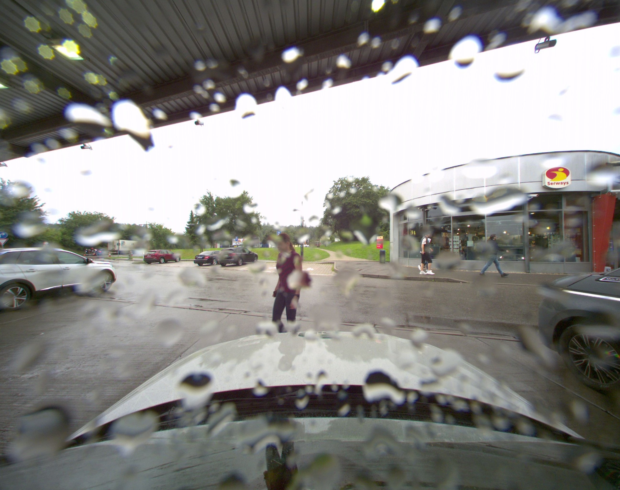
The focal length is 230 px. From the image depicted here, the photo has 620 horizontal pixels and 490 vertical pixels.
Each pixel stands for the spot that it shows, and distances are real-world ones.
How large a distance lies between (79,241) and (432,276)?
2949 inches

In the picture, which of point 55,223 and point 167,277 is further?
point 55,223

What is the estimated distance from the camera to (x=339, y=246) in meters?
37.5

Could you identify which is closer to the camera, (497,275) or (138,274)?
(497,275)

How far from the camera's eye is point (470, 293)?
7.15 m

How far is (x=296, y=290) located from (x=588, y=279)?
10.7ft

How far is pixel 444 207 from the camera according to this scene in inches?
563

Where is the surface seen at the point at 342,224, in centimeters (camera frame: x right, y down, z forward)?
(621, -416, 5050)

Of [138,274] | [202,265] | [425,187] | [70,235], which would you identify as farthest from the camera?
[70,235]

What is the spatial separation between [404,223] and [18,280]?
1785 centimetres

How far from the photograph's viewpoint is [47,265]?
655 centimetres

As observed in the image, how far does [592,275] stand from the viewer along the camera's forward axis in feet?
8.02

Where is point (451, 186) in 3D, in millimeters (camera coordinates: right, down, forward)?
(7293, -3001, 12310)

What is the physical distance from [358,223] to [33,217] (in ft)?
191

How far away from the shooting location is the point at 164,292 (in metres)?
8.11

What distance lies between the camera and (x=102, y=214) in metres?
59.8

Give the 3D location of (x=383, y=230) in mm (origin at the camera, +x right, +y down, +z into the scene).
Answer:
(11967, -2285, 40092)

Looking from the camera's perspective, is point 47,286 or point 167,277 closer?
point 47,286

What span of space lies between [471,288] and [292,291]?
7.46 meters

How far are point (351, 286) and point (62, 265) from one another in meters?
9.12

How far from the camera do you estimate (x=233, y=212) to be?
53.7 m

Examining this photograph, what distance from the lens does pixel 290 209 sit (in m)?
22.0

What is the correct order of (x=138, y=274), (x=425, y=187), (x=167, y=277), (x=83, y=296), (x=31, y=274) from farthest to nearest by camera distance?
(x=138, y=274) → (x=425, y=187) → (x=167, y=277) → (x=83, y=296) → (x=31, y=274)
